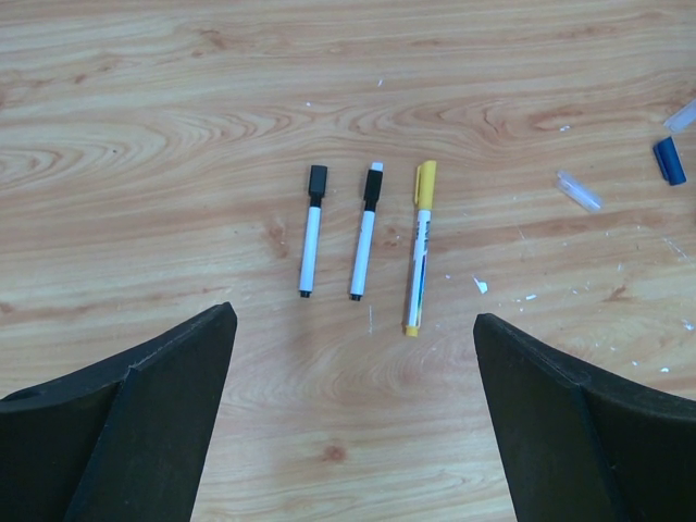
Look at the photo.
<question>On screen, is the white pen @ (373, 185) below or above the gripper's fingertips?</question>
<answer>above</answer>
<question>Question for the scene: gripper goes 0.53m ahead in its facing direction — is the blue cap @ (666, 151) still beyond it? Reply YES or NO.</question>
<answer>NO</answer>
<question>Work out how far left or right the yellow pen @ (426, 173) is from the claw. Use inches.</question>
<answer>right by 2.1in</answer>
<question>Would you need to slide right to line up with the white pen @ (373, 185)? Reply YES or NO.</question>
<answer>YES</answer>
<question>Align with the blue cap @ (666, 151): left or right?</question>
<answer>right</answer>
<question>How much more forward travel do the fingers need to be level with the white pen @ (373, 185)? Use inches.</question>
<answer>approximately 7.2in</answer>
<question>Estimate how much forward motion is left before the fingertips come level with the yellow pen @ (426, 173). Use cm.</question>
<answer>approximately 19.6cm</answer>
